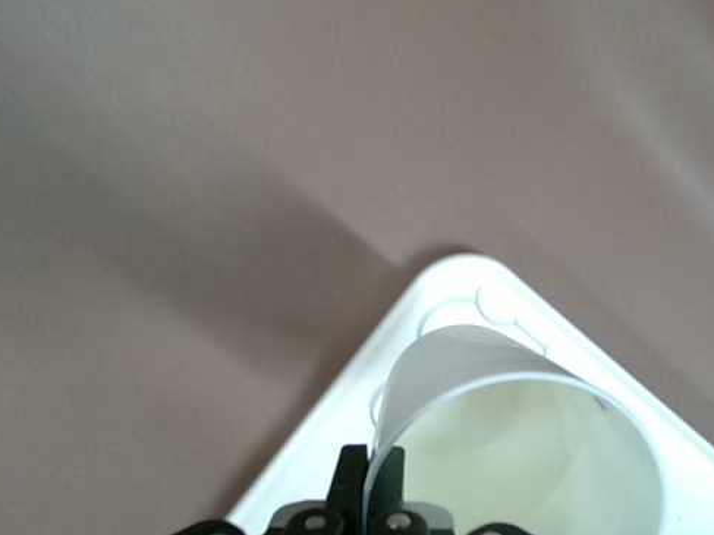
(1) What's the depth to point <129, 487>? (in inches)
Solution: About 10.7 inches
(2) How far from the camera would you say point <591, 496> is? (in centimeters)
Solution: About 16.4 centimeters
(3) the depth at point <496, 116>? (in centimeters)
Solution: About 27.6 centimeters
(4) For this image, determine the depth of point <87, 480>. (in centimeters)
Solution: About 27.0 centimeters
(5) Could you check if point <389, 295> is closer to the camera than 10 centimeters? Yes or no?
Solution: No
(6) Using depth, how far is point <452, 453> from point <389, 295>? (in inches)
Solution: About 3.6 inches
